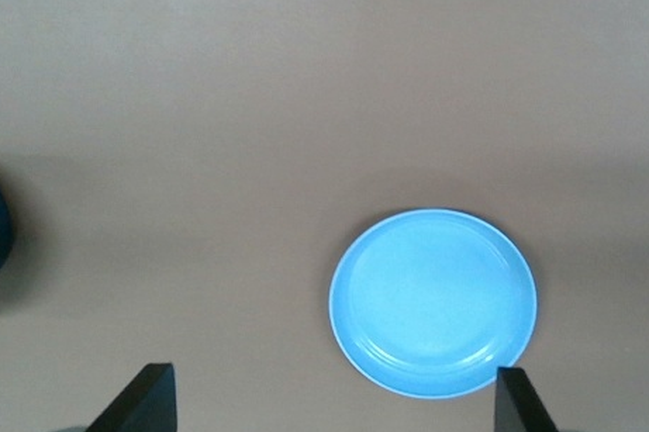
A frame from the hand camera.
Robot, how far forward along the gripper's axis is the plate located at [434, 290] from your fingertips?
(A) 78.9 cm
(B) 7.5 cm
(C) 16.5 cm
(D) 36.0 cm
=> (D) 36.0 cm
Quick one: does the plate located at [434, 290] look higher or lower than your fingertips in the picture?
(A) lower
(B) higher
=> (B) higher
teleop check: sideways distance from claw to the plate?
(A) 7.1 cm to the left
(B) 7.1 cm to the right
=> (B) 7.1 cm to the right
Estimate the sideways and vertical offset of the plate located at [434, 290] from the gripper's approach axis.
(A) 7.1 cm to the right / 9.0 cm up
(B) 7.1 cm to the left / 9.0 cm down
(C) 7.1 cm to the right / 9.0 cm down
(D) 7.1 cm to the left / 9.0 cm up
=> (C) 7.1 cm to the right / 9.0 cm down
